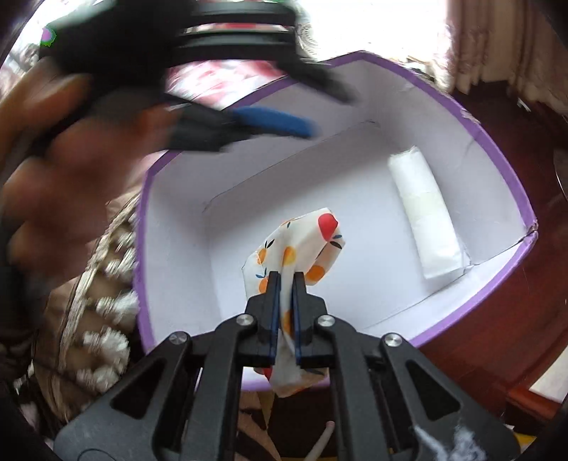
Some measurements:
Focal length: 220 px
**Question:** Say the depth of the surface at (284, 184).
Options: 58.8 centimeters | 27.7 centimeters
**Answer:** 27.7 centimeters

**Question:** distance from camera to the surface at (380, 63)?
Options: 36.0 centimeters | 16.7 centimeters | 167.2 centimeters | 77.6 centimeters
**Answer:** 16.7 centimeters

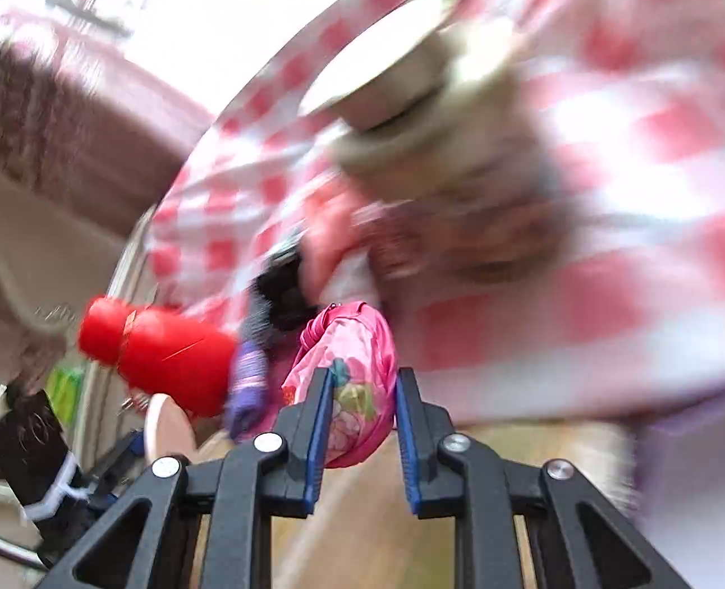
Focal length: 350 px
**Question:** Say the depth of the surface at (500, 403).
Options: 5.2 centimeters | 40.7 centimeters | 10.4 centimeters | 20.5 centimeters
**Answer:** 20.5 centimeters

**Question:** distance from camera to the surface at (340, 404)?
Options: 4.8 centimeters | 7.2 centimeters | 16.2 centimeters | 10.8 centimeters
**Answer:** 10.8 centimeters

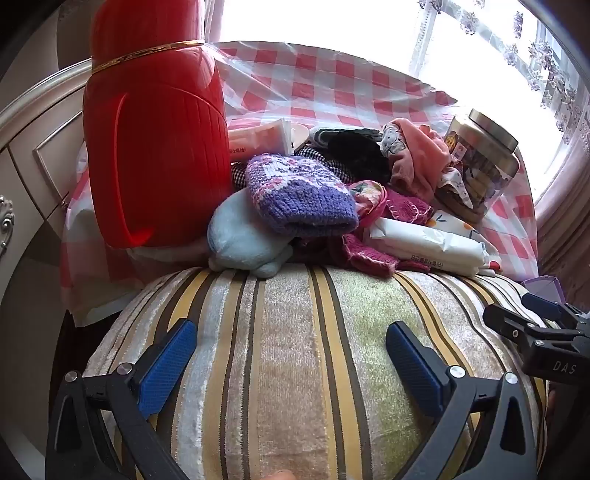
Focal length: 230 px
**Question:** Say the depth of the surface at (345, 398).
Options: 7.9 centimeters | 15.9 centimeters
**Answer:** 7.9 centimeters

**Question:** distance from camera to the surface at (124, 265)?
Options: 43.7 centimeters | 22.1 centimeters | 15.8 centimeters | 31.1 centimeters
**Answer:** 22.1 centimeters

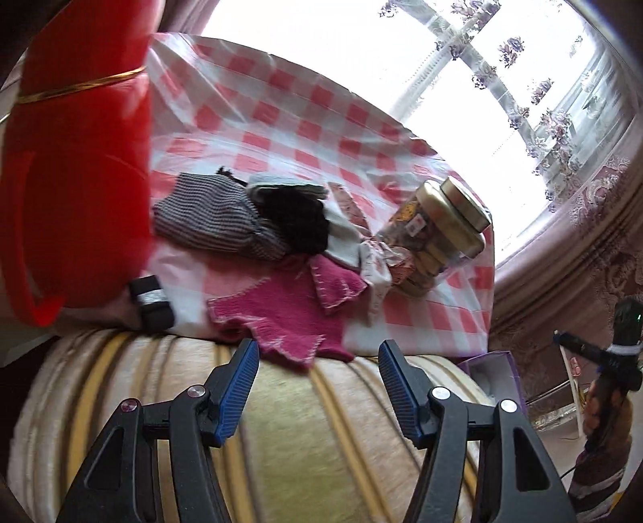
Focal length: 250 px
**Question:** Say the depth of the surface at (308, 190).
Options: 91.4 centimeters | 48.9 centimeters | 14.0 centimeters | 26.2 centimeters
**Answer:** 26.2 centimeters

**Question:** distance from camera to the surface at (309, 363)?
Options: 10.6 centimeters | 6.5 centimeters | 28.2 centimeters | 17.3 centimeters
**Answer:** 17.3 centimeters

